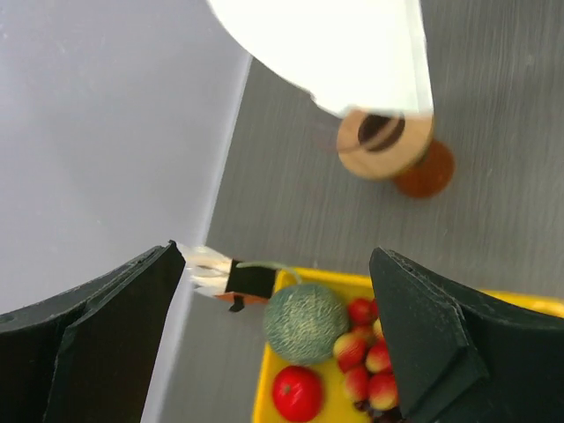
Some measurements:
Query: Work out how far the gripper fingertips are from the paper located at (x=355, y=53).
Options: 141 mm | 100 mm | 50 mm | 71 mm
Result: 100 mm
